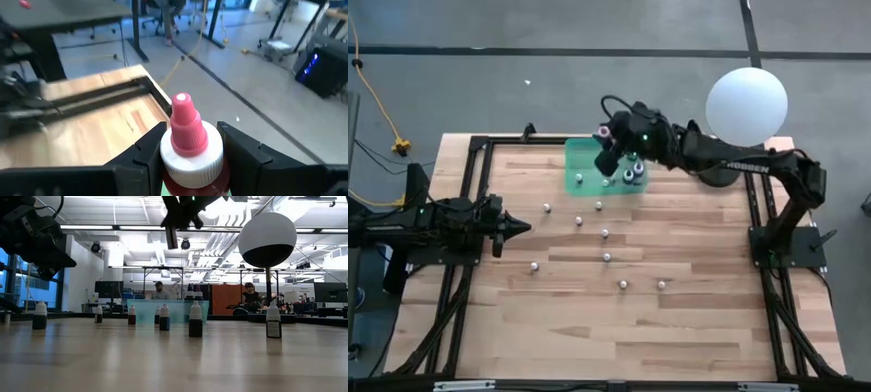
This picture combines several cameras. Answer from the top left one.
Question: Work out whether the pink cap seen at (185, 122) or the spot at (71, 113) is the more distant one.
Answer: spot at (71, 113)

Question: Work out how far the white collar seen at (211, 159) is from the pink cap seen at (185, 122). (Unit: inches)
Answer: 0.8

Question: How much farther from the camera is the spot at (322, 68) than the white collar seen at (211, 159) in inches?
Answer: 75.8

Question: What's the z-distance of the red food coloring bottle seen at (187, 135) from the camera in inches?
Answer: 2.7

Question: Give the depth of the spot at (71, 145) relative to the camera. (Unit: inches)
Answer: 16.8

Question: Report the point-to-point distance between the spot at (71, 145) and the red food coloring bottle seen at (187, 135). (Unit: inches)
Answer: 17.9

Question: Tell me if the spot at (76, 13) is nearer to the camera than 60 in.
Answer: Yep.

